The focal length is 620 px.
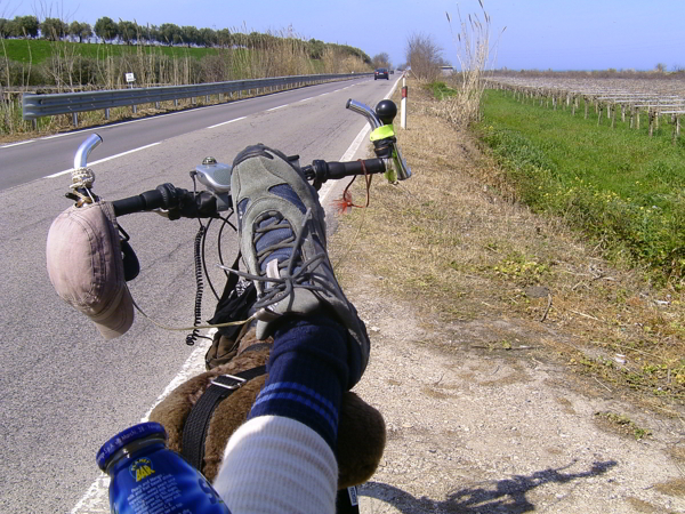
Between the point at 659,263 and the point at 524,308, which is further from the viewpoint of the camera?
the point at 659,263

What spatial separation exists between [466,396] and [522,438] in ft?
1.31

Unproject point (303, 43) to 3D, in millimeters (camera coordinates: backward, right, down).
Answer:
(-41750, -2660, -14378)

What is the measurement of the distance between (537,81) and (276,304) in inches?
2648

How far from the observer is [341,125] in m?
16.3

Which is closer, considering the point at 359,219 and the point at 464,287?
the point at 464,287

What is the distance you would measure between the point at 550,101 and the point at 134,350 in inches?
1534

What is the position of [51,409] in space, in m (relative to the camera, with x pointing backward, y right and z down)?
(-3.05, -1.43, 0.75)

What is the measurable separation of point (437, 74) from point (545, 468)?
3797 centimetres

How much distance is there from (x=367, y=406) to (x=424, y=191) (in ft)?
21.7

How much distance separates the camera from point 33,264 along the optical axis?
5234 mm

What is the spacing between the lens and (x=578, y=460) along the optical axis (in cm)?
262

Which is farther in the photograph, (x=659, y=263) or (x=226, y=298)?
(x=659, y=263)

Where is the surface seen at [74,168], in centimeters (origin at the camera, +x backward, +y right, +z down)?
(-146, -63, -21)

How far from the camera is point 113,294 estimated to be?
4.56 feet

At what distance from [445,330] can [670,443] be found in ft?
4.63

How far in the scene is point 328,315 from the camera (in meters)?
1.26

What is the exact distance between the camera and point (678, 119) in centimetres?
2181

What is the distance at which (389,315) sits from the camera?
4.06 metres

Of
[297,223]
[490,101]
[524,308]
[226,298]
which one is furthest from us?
[490,101]

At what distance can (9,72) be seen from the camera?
1667cm

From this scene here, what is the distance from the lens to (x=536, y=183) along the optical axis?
10.4m

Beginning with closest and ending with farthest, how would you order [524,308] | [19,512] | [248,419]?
[248,419] < [19,512] < [524,308]
